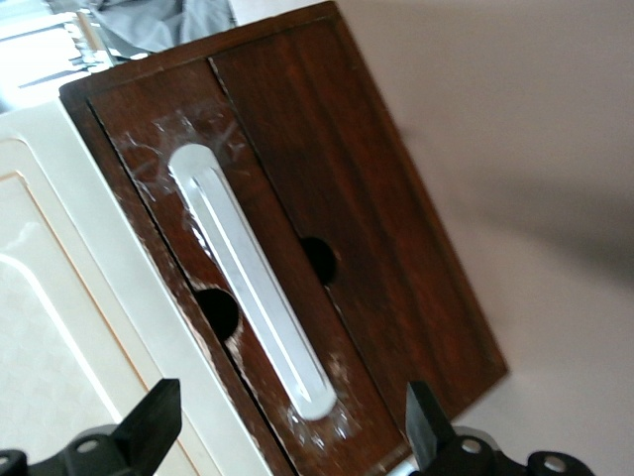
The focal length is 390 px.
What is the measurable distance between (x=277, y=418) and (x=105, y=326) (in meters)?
0.135

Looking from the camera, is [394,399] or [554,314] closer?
[554,314]

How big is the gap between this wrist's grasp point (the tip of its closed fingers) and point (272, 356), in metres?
0.108

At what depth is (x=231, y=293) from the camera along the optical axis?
26.6 centimetres

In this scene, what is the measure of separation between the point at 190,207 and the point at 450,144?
0.620 feet

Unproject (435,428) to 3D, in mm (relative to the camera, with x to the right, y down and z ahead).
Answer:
(34, 55, 113)

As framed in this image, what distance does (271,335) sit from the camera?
0.266m

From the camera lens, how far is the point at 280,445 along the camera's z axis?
281 millimetres

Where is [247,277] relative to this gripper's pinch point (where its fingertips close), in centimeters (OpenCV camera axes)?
(-3.7, -3.0, 9.5)

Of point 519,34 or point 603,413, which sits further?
point 603,413

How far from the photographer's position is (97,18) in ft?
3.172

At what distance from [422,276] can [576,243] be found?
12.0 centimetres

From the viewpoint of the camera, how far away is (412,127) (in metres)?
0.305

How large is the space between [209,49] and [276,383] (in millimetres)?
241

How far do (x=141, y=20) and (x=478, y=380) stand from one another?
1088 millimetres

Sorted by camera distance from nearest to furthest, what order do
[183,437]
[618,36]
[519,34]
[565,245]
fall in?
[618,36], [519,34], [565,245], [183,437]

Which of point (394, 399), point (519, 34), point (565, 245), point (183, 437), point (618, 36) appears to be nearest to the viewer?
point (618, 36)

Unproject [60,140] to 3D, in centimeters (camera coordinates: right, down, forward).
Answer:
(-15.9, -6.3, 23.4)

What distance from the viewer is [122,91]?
24.6cm

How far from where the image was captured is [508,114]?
0.745ft

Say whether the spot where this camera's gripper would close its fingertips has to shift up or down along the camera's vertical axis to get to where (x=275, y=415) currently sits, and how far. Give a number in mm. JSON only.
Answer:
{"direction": "down", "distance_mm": 73}

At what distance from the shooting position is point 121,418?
24.5cm

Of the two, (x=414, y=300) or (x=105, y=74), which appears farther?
(x=414, y=300)

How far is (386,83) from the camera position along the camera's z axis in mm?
306

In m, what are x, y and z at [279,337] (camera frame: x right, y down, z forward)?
(-0.027, 0.064, 0.262)

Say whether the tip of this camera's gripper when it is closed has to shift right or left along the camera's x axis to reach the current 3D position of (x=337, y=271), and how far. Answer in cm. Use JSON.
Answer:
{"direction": "right", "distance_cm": 2.6}

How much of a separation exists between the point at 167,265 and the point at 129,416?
5.85 inches
